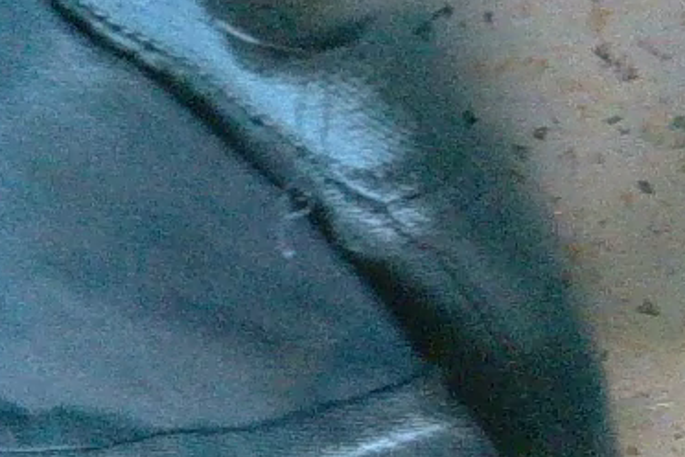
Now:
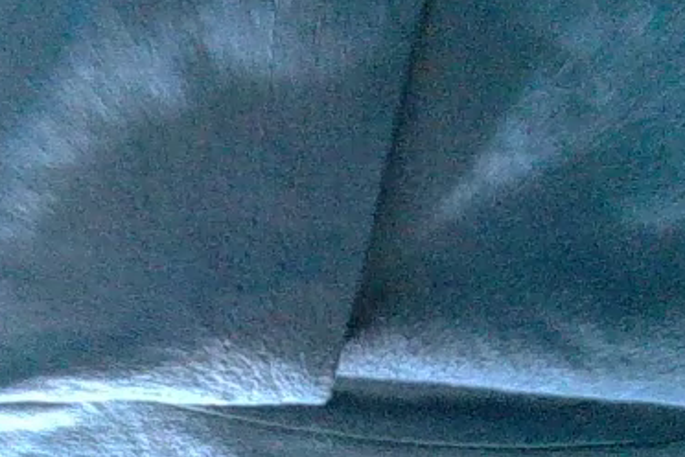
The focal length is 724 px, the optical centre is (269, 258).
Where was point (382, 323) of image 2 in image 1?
out of view
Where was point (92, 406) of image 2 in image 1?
out of view
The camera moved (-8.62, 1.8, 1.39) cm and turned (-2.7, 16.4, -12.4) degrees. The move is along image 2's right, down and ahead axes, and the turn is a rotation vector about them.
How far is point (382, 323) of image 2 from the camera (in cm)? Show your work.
Same point in image 1: out of view, so can't triangulate
Depth ≈ 12.8 cm
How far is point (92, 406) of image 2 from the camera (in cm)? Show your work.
Same point in image 1: out of view, so can't triangulate
Depth ≈ 16.2 cm
